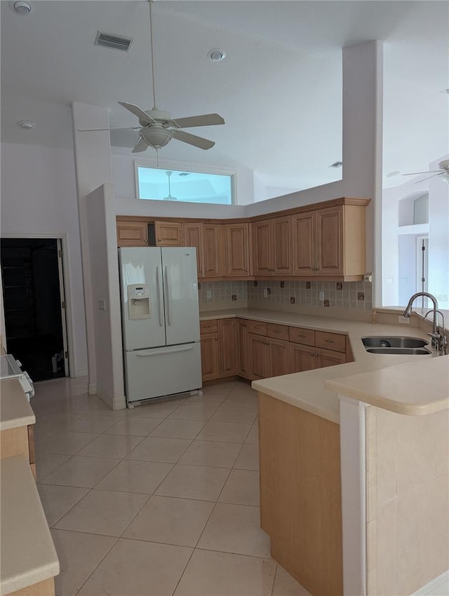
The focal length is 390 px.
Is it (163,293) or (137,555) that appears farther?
(163,293)

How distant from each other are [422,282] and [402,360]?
274 inches

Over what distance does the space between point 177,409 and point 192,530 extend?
6.59ft

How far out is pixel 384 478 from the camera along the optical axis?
1.42 meters

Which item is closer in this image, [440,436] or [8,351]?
[440,436]

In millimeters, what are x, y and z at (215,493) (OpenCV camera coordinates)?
(-63, 1297, 2611)

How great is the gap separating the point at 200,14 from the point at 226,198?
387 centimetres

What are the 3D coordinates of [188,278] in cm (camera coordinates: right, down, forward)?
(-42, -22, 454)

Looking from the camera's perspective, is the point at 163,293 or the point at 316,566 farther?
the point at 163,293

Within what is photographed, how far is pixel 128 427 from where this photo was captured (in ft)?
12.4

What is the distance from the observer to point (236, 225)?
5.23 metres

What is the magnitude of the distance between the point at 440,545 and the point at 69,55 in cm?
439

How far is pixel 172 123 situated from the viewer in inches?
116

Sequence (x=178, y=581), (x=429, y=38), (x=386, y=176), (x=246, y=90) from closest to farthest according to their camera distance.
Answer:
1. (x=178, y=581)
2. (x=429, y=38)
3. (x=246, y=90)
4. (x=386, y=176)

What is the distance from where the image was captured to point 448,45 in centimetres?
367

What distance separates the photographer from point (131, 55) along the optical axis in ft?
11.8

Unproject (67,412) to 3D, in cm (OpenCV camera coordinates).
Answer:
(-171, 125, 430)

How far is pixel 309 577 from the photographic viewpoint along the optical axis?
1738 mm

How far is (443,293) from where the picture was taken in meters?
7.42

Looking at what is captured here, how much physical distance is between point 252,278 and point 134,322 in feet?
5.84

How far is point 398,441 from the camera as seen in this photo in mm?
1477

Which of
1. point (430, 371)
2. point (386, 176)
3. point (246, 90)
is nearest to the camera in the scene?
point (430, 371)

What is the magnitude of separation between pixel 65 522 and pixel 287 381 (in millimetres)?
1606
